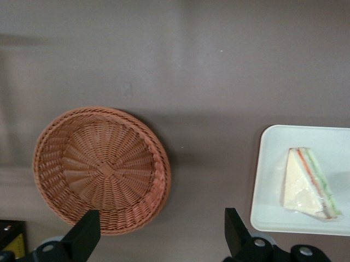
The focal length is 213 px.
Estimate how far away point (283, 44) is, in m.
0.435
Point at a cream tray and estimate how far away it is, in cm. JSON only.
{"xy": [268, 180], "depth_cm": 49.6}
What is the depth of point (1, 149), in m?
0.509
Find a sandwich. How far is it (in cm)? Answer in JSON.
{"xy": [308, 183], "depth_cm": 42.6}
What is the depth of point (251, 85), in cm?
45.5
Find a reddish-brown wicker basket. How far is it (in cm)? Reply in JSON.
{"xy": [101, 169], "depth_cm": 49.4}
